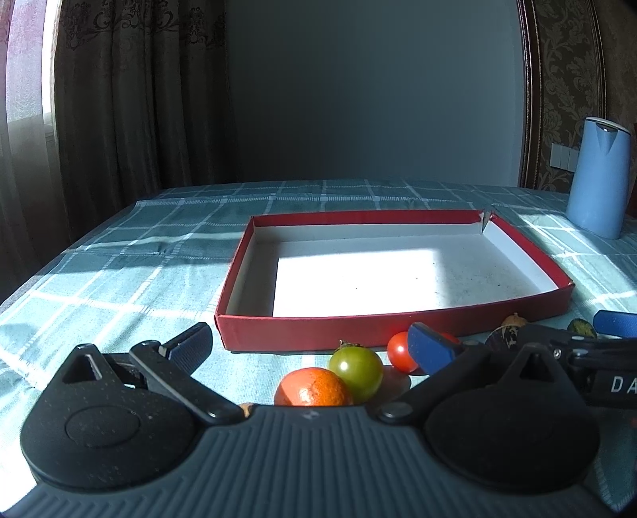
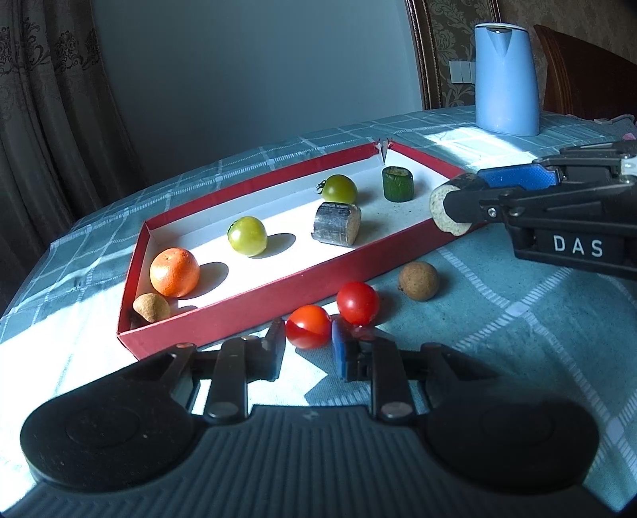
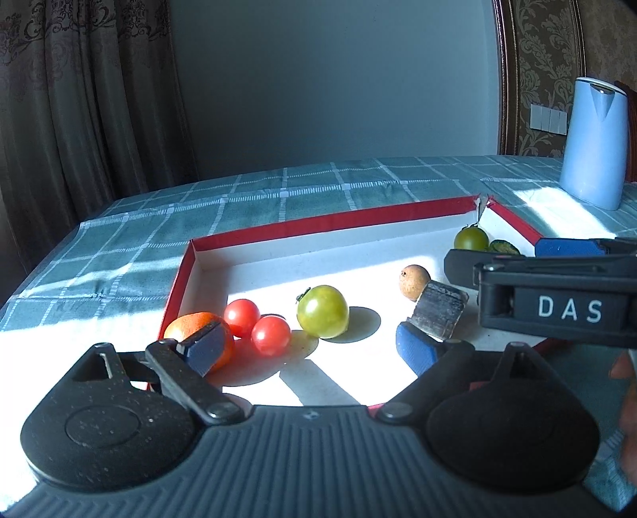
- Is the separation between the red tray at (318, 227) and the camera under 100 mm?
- No
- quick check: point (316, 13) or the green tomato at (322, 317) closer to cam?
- That would be the green tomato at (322, 317).
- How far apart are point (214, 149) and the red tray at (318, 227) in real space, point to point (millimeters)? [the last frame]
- The distance is about 1057 mm.
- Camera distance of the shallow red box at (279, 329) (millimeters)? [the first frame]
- The camera is 189 mm from the shallow red box at (279, 329).
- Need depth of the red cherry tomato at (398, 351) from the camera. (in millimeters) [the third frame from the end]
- Estimated at 178 mm.
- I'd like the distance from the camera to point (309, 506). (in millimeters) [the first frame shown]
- It's about 35 mm away.
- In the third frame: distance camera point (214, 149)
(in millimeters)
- 1161 mm, roughly.
